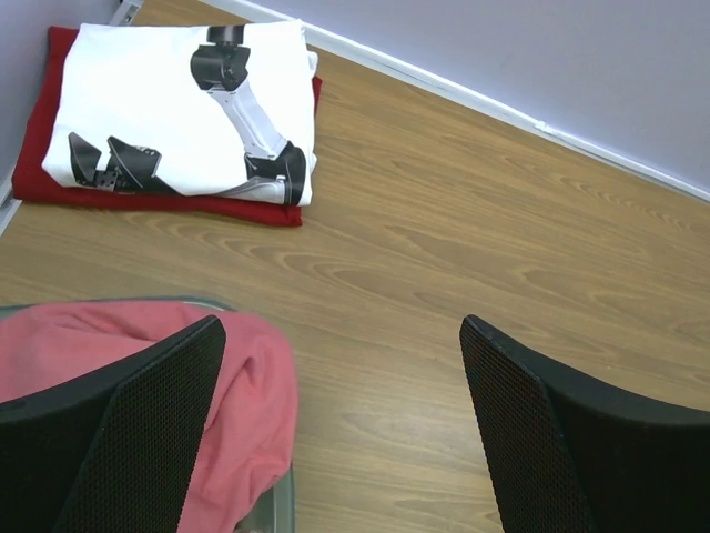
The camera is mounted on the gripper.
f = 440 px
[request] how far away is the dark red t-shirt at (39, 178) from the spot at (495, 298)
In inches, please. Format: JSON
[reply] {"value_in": 19.4}
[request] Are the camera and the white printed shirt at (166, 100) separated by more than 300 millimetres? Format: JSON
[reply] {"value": true}
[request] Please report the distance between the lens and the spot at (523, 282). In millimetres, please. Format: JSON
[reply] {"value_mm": 547}
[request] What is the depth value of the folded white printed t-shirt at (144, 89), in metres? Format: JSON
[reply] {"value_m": 0.429}
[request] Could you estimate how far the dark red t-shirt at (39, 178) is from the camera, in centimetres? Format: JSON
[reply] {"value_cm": 39.5}
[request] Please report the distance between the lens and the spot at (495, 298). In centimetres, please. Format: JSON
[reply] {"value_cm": 52.7}
